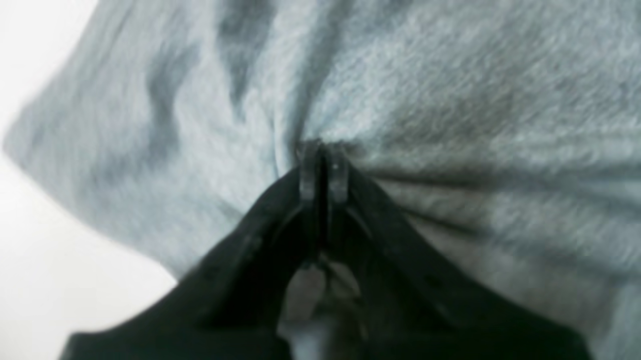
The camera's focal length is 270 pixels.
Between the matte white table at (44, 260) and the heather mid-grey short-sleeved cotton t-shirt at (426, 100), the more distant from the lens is the matte white table.
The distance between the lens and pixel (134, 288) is 5.3 in.
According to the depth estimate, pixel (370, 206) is 3.1 in from the camera.
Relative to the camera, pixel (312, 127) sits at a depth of 4.3 in.
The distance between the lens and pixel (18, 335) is 6.3 in.
